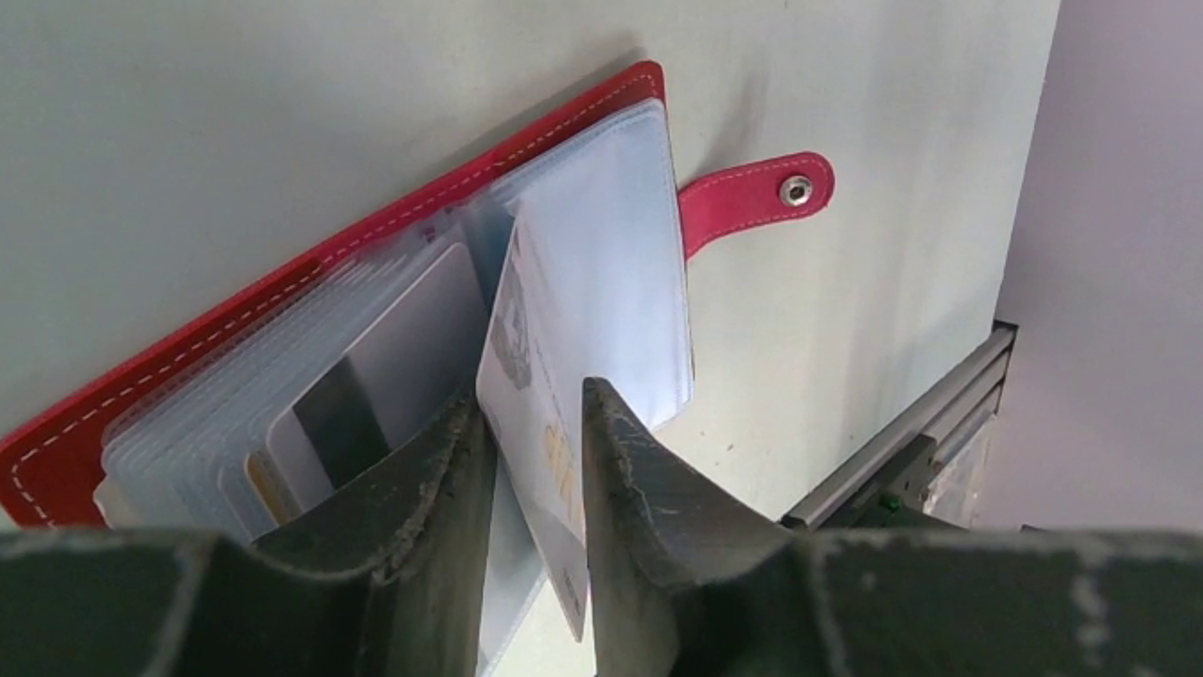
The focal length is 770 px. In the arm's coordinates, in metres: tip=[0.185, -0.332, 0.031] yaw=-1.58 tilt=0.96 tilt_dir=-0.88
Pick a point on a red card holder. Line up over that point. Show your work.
Red card holder: at (42, 465)
Spot straight below the gripper: (533, 394)
Error right in the picture ≈ -0.076 m
Error up in the picture ≈ 0.008 m, after correcting for the viewing angle (in raw pixels, the point is below the landing spot)
Picture right, in the arm's axes = (cos(yaw), sin(yaw)) = (cos(-1.58), sin(-1.58)) = (-0.009, -1.000)
Picture up, in the arm's axes = (-sin(yaw), cos(yaw)) = (1.000, -0.009)
Move = error right × picture right + error up × picture up = -0.076 × (-0.009, -1.000) + 0.008 × (1.000, -0.009) = (0.009, 0.076) m
Target = tip + move = (0.185, -0.332) + (0.009, 0.076) = (0.194, -0.256) m
Length of the move = √(0.009² + 0.076²) = 0.077 m
Lined up before the move (within 0.02 m)? 0.077 ≥ 0.02, so no
